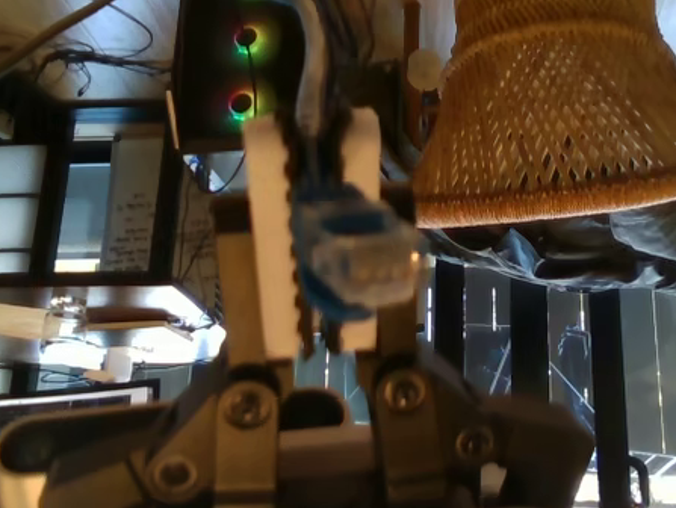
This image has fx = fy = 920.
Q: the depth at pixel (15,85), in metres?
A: 2.61m
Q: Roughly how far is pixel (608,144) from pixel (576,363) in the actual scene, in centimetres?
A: 186cm
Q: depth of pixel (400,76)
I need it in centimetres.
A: 217cm
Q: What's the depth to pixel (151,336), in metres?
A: 2.13m
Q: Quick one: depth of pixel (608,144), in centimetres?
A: 144cm
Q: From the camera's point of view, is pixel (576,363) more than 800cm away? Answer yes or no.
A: no
